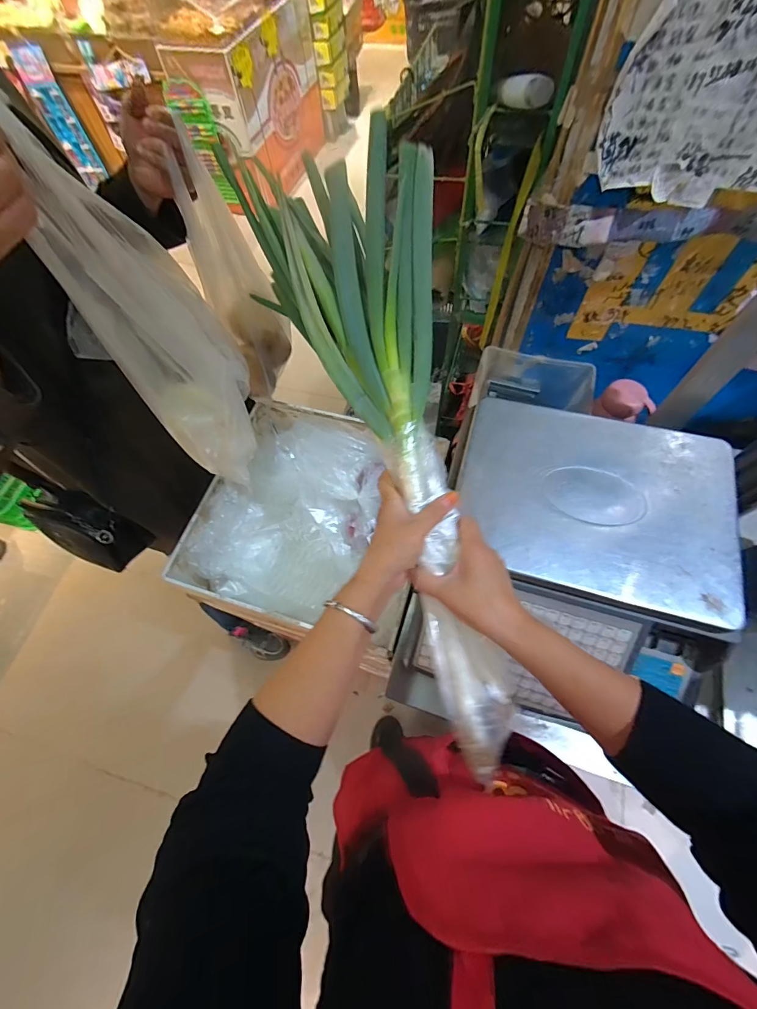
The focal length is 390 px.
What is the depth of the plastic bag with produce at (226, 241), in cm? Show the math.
Edge pixels: (172, 117), (287, 361)
Actual size ≈ 43.2 cm
Size in pixels = √((287 − 172)² + (361 − 117)²) = 270 px
Distance = focal length × actual size / size in pixels = 390 × 43.2 / 270 = 62.4 cm
